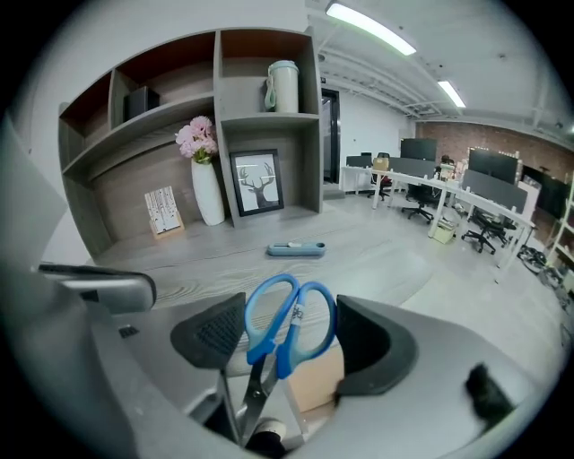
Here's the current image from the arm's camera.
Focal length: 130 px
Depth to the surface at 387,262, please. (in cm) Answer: 20
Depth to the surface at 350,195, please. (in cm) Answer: 339
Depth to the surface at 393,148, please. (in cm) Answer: 305
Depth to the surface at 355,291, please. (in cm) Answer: 16
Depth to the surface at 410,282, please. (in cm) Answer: 15
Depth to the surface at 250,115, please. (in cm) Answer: 25
